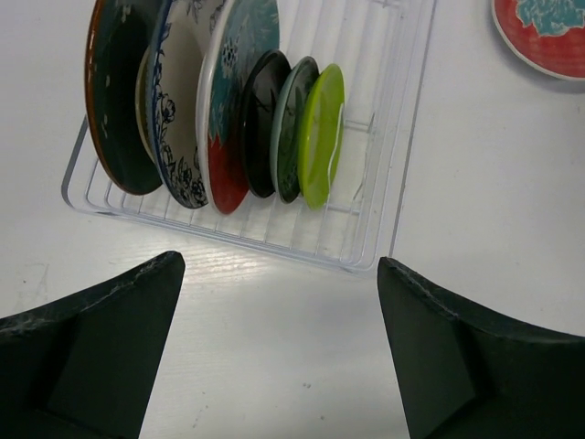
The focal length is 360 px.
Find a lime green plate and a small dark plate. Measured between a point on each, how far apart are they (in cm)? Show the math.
Lime green plate: pixel (322, 125), depth ≈ 33.8 cm
Small dark plate: pixel (271, 72), depth ≈ 33.3 cm
Difference across the image ≈ 6.8 cm
Depth difference = 33.8 − 33.3 = 0.5 cm
Straight-line distance = √(difference across the image² + depth difference²) = √(6.8² + 0.5²) = 6.8 cm
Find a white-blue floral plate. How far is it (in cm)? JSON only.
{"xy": [186, 23], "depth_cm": 28.5}
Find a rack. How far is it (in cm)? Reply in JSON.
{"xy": [377, 38], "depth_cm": 48.8}
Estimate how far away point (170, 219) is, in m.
0.430
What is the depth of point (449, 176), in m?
0.468
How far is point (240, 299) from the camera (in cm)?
42.5
